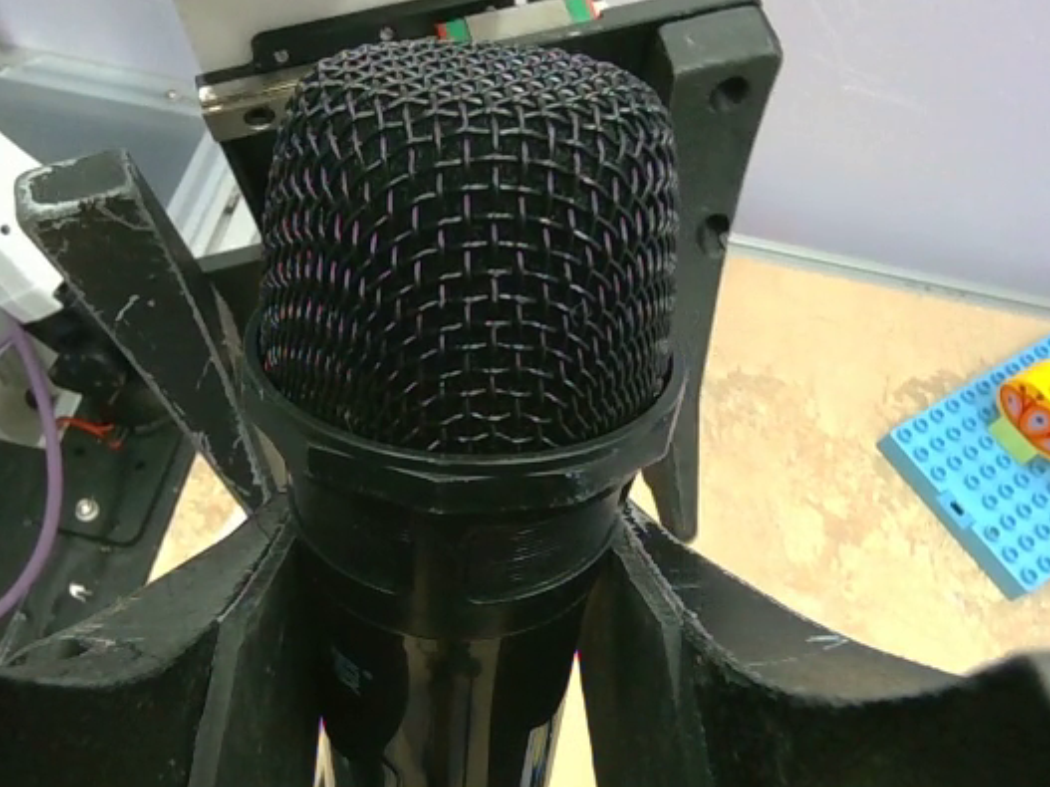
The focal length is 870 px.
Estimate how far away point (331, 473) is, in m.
0.084
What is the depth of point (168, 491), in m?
0.544
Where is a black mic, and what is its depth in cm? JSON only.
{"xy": [467, 375], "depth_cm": 7.9}
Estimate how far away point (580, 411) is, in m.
0.082
